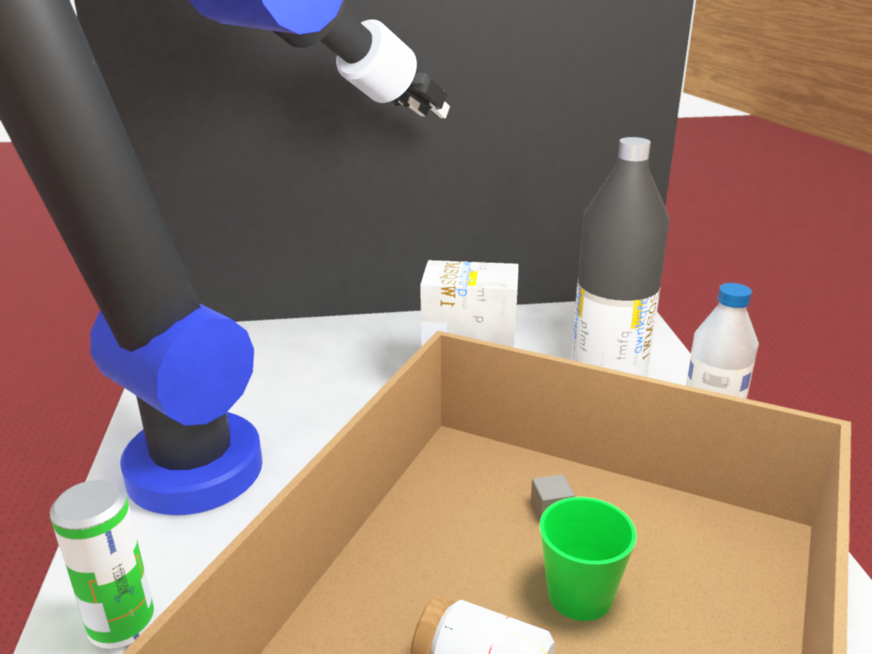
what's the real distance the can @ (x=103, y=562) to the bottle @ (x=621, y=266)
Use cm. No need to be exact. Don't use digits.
Fifty-four centimetres
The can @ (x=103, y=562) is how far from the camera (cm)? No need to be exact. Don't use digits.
Fifty-eight centimetres
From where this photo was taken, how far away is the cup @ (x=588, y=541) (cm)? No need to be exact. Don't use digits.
Sixty-eight centimetres
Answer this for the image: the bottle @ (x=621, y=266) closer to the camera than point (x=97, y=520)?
Nope
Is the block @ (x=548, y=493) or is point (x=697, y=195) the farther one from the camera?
Point (x=697, y=195)
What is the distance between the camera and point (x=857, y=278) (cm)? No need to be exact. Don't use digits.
Two hundred eighty-seven centimetres
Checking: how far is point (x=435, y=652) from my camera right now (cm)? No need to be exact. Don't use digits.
Fifty-six centimetres
